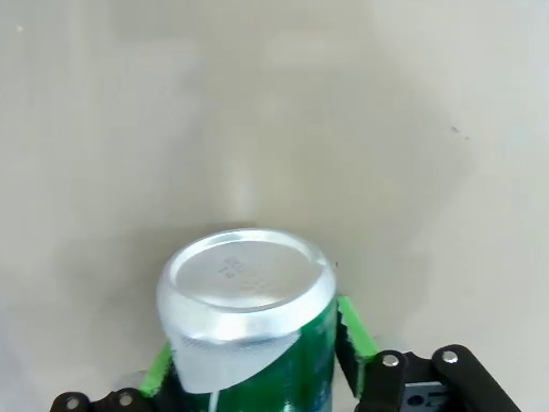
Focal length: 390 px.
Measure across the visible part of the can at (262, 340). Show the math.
True size: about 4.9 cm
Edges: (171, 346), (334, 337)
Size in pixels = sqrt((334 - 171)^2 + (346 - 337)^2) = 163 px
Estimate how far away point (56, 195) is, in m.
0.12
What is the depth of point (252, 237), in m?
0.12
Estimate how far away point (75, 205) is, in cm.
12.1
